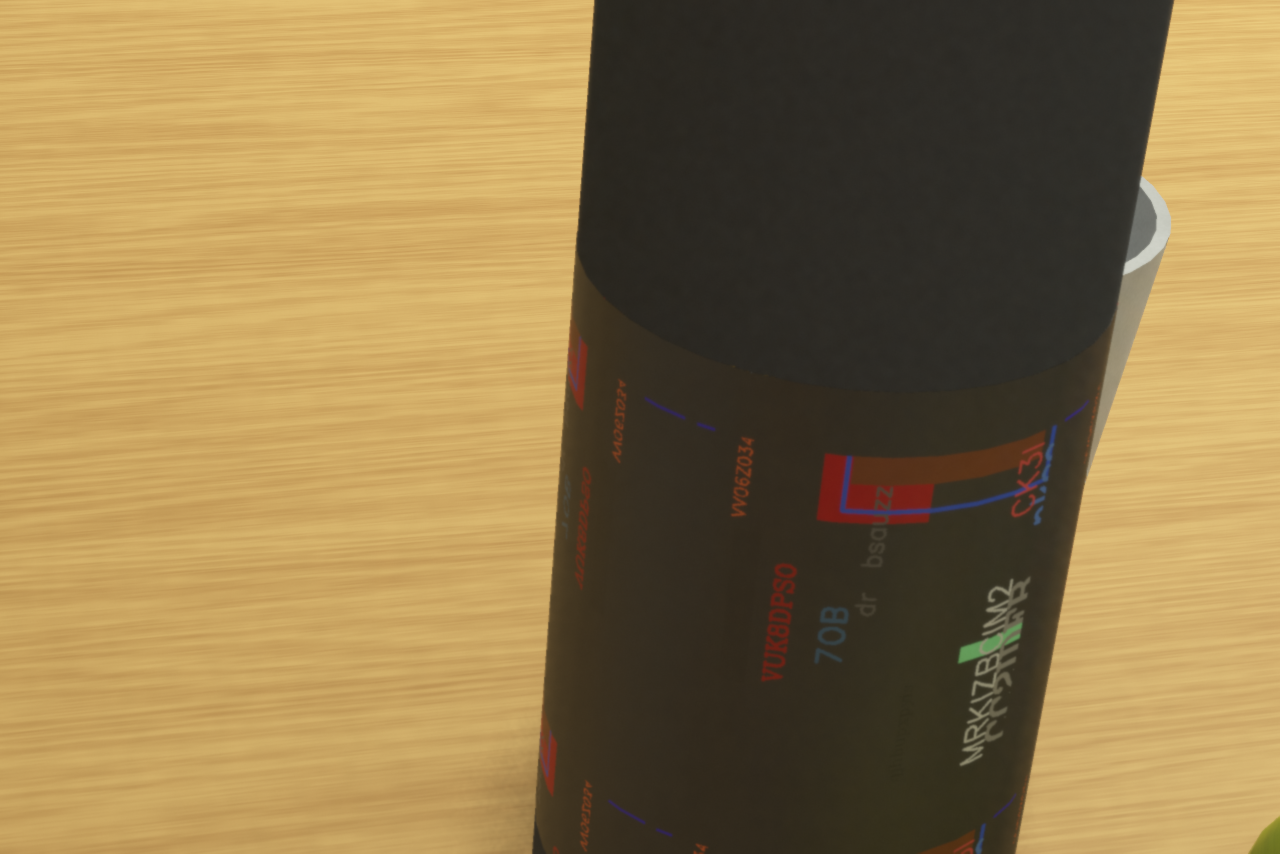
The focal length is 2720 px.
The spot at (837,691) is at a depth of 0.431 m.
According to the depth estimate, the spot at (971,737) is 0.446 m from the camera.
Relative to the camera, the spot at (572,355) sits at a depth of 0.442 m.
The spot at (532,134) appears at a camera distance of 0.850 m.
